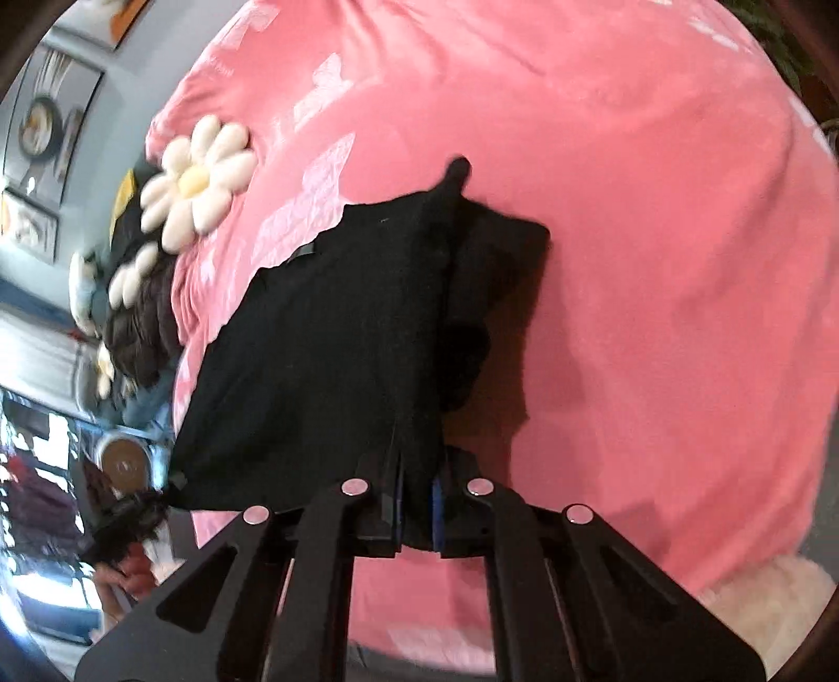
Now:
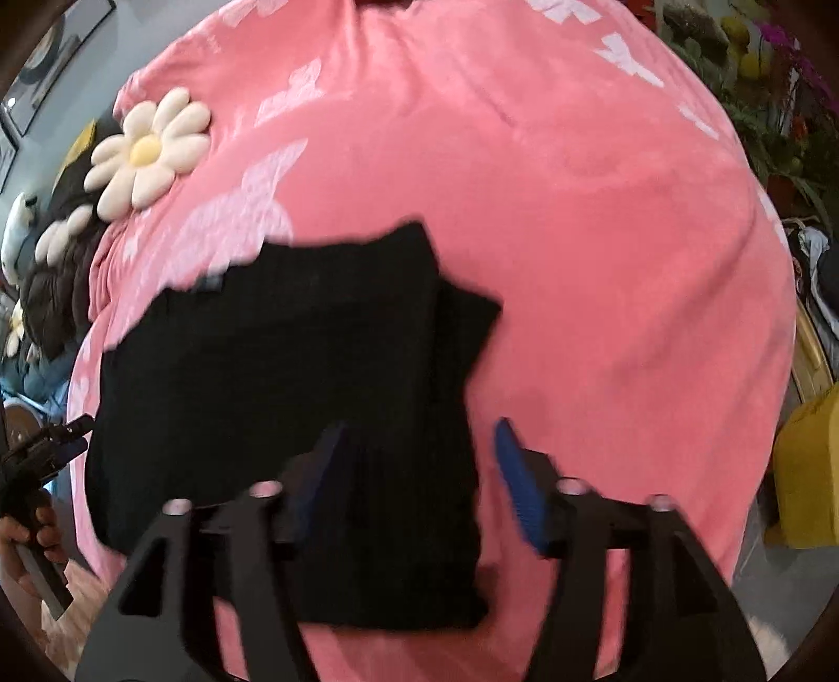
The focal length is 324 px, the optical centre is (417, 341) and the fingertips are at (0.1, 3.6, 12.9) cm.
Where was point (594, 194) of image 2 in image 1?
[635, 127]
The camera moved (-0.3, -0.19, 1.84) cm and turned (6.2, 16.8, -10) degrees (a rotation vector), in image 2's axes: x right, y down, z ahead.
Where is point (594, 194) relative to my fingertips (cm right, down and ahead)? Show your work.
Same point in image 1: (635, 127)
Lens distortion: too large to triangulate
Depth ≈ 21.3 cm
Right of the camera ≈ 14.2 cm
Down from the camera ≈ -11.8 cm
Offset = (right, down, depth) − fingertips = (14.2, -11.8, 21.3) − (0.1, 3.6, 12.9) = (14.1, -15.4, 8.4) cm
Would the fingertips close on that exact spot? no
